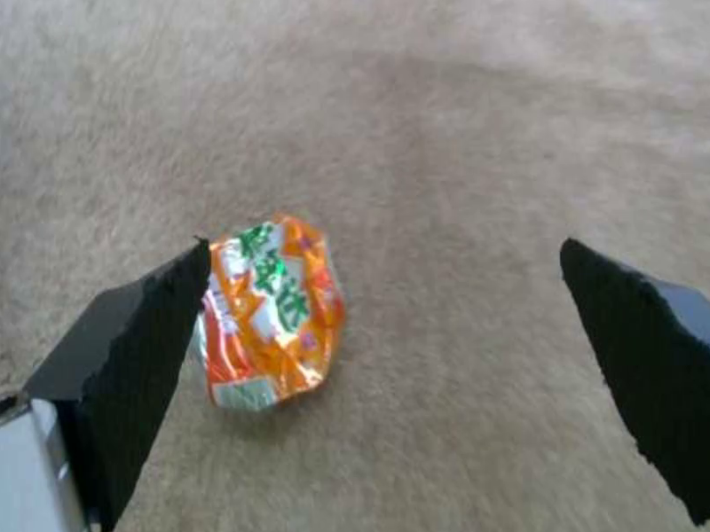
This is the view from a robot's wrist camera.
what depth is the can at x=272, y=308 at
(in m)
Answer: 0.232
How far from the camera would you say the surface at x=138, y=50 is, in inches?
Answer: 15.2
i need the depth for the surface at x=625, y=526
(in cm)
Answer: 24.4
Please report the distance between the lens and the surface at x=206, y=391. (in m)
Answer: 0.256
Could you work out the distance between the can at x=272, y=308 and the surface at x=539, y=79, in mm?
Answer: 331
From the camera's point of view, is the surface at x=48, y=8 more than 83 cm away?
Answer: Nope
